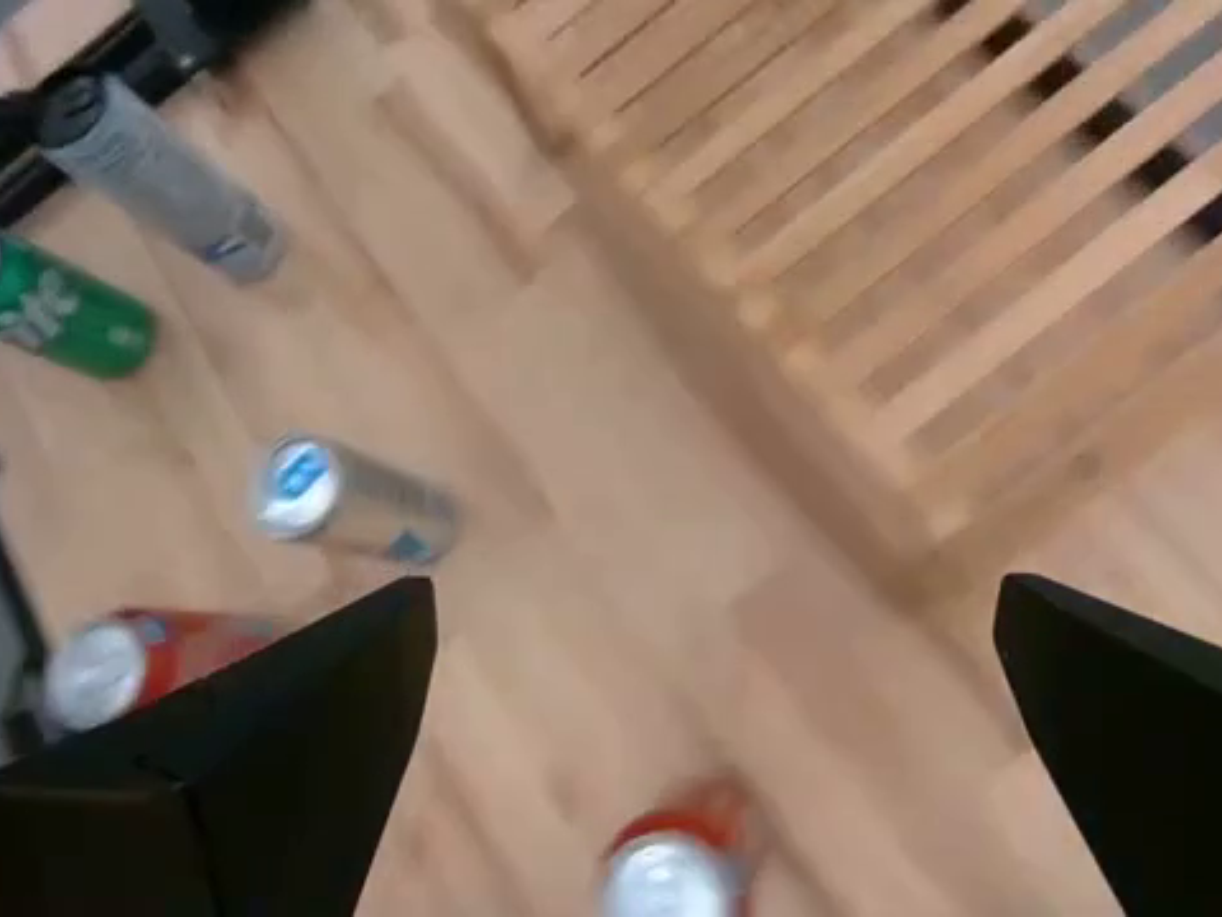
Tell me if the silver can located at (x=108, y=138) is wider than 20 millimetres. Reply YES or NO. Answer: YES
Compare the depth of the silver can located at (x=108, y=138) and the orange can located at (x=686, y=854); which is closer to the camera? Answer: The nearer one is the orange can.
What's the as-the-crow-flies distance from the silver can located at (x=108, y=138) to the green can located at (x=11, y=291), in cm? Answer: ~12.0 centimetres
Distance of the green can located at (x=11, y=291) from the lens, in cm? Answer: Roughly 49.0 centimetres.
